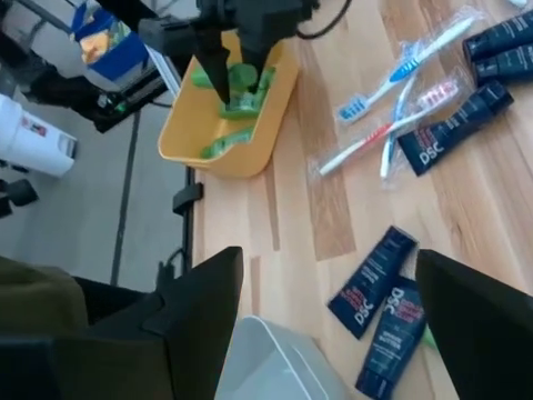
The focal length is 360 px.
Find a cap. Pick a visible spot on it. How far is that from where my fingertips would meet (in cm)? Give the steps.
Where the fingertips would meet: pixel (331, 263), depth ≈ 10.9 cm
Cap: pixel (493, 93), depth ≈ 30.6 cm
Ahead = object depth - fingertip depth = 30.6 - 10.9 = 19.7 cm
Right of the fingertips ≈ 15.8 cm
Down from the fingertips ≈ -11.1 cm
Straight-line distance = sqrt(ahead^2 + right^2 + down^2) = sqrt(19.7^2 + 15.8^2 + (-11.1)^2) = 27.6 cm
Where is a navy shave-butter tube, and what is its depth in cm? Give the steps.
Pixel: (358, 299)
Edges: (342, 322), (411, 236)
Apparent size = sqrt((411 - 342)^2 + (322 - 236)^2) = 110 px
Real size ≈ 10.2 cm
Depth = focal length * real size / apparent size = 360 * 10.2 / 110 = 33.4 cm
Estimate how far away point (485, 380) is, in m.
0.073
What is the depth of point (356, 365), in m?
0.320
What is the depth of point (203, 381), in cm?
7.7
